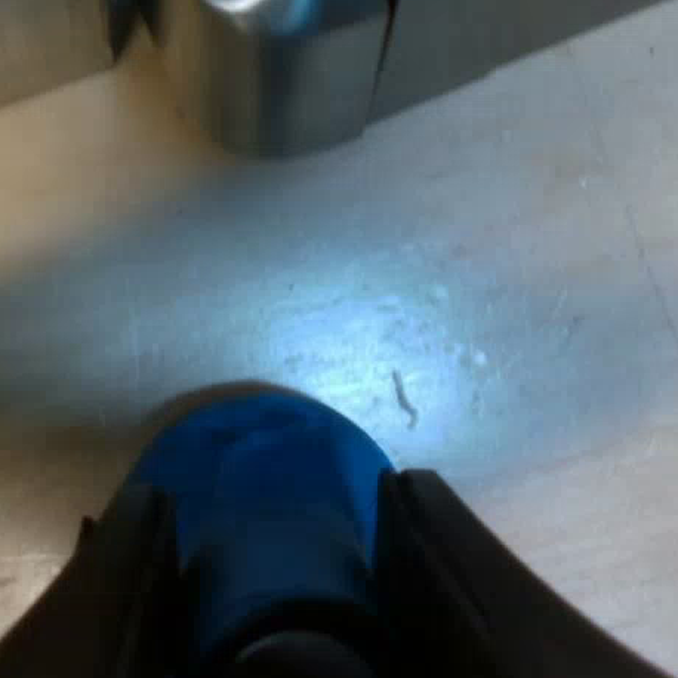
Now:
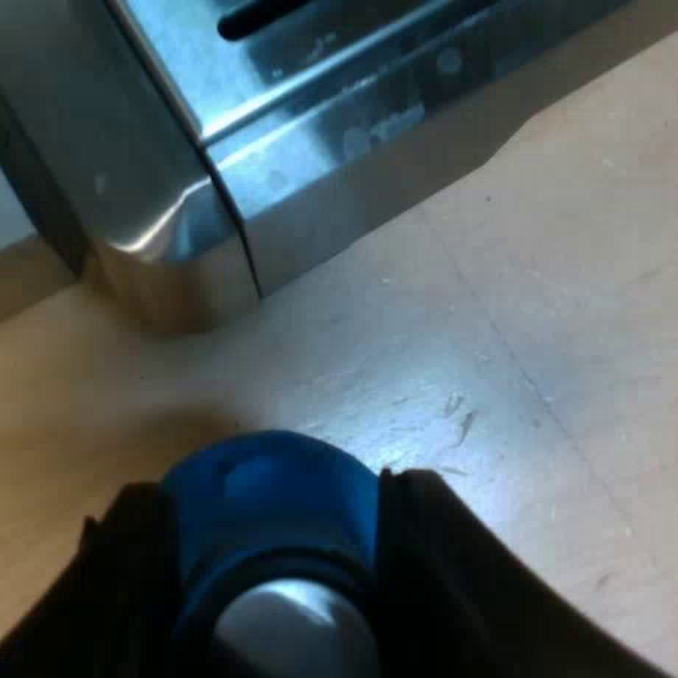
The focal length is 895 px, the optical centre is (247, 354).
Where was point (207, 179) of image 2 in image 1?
out of view
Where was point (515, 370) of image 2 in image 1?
[643, 273]
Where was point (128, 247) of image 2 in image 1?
[222, 3]
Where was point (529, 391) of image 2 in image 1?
[653, 301]
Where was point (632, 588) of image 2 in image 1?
out of view
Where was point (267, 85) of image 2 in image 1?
out of view
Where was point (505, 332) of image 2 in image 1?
[639, 223]
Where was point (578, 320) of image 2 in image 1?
out of view
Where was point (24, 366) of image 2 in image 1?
[28, 171]
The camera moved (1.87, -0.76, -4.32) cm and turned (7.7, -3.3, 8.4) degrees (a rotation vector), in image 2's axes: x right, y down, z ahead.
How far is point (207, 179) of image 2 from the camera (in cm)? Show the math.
Match in image 1: out of view, so can't triangulate
Depth by eye ~ 14.7 cm
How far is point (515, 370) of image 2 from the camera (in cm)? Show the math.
Match in image 1: (643, 273)
Lens distortion: small
Without the rotation = (643, 273) rotated by (-7.7, 3.3, -8.4) degrees = (695, 331)
Parallax in x = 695 - 515 = 180 px
Pixels from centre = 695 - 247 = 448 px
Depth = (focal length * move right - pixels from centre * move ahead) / parallax = (895 * 1.87 - 448 * (-4.32)) / 180 = (1673.65 - (-1935.36)) / 180 = 3609.01 / 180 = 20.1 cm
